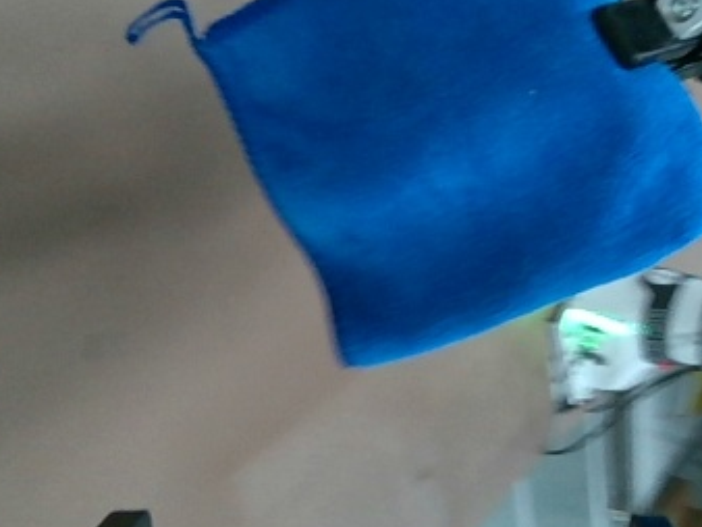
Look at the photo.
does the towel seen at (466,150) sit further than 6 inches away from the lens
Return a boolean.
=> True
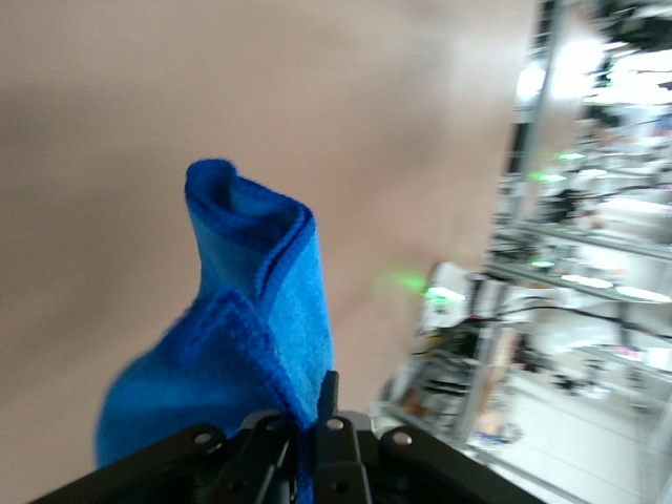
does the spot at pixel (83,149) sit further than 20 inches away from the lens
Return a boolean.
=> False
